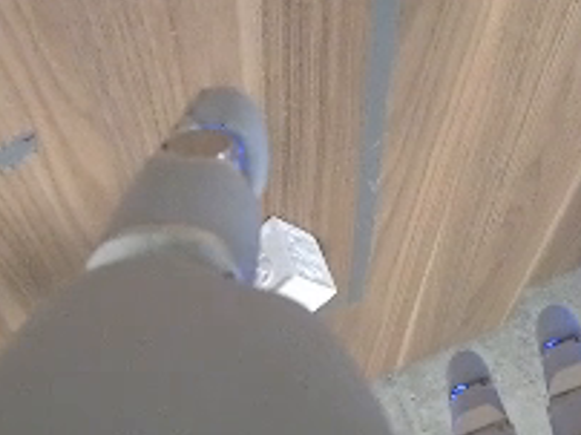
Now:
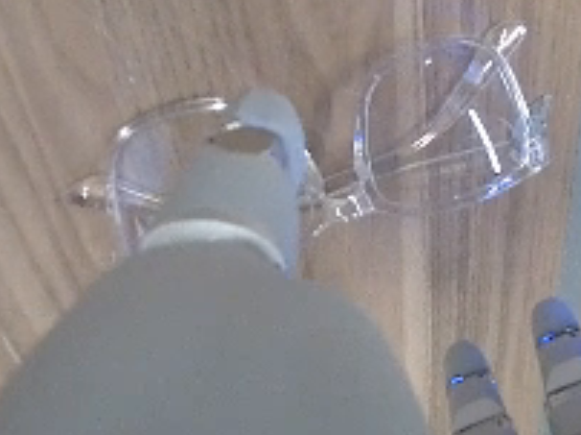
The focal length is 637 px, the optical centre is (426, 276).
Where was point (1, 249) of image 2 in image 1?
out of view
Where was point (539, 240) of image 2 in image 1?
out of view
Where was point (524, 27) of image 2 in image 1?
out of view
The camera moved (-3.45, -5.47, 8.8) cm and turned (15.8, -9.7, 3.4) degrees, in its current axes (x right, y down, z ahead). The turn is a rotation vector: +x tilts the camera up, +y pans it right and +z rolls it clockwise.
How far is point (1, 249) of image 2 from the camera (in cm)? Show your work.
In image 1: out of view, so can't triangulate
Depth ≈ 18.5 cm
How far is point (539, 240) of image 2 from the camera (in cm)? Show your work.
In image 1: out of view, so can't triangulate
Depth ≈ 27.2 cm
